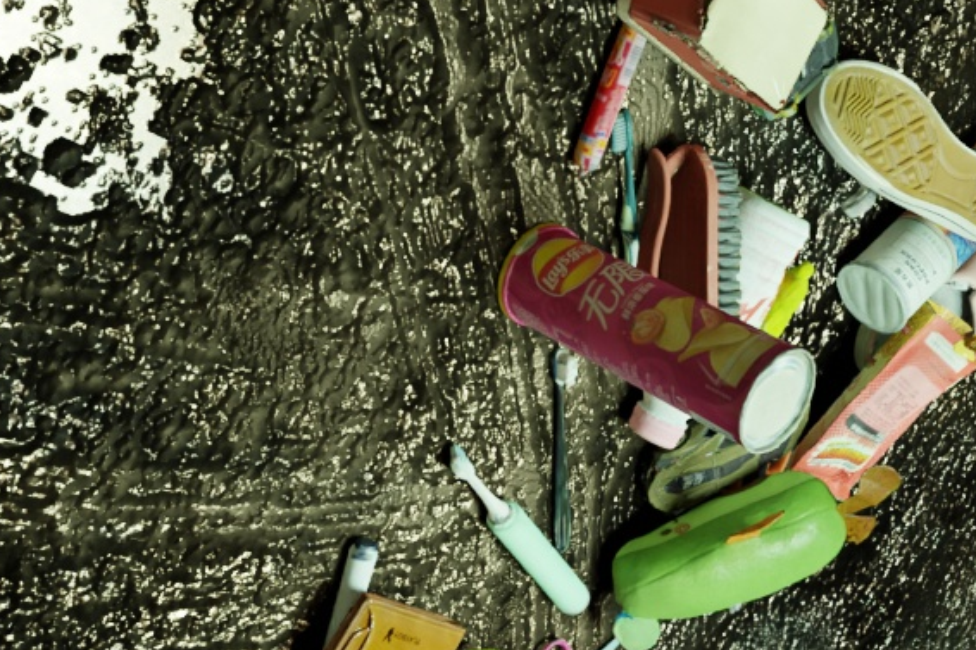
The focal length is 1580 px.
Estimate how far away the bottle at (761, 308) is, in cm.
117.0
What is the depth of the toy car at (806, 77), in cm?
114.3
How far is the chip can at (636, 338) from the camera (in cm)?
98.9
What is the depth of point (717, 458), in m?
1.232
